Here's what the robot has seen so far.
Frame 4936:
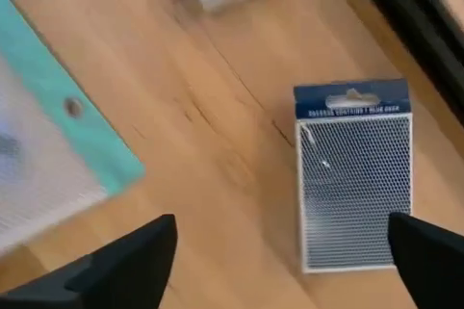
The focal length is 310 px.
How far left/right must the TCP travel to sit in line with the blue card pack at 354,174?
4.4 cm to the right.
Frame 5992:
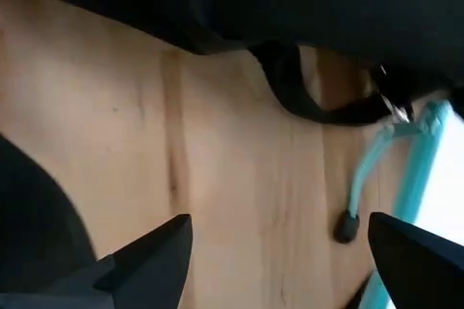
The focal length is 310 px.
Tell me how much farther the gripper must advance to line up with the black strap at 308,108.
7.8 cm.
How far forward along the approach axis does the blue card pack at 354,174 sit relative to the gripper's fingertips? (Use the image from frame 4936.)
6.6 cm.
